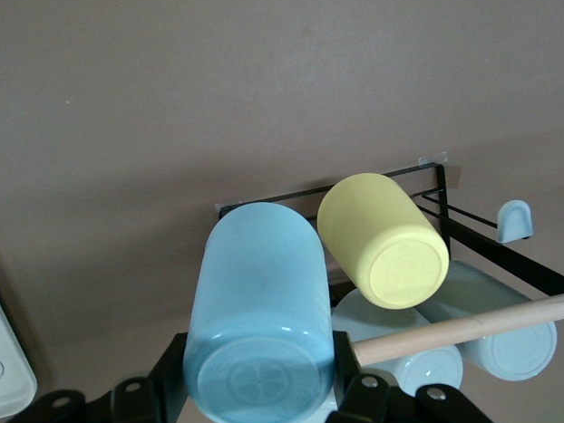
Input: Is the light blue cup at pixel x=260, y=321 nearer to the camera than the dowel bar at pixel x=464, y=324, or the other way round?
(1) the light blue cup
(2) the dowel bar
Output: 1
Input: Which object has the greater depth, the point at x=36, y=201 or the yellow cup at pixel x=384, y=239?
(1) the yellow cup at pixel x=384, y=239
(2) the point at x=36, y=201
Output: 2
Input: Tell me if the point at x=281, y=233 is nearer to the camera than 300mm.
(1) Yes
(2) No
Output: 1
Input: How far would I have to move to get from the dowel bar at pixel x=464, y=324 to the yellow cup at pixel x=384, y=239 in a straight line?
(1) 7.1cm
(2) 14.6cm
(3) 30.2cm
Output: 1
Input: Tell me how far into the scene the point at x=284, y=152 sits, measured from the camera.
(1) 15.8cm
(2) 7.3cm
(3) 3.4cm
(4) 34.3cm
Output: 4
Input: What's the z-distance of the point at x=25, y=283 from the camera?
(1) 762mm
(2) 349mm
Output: 2
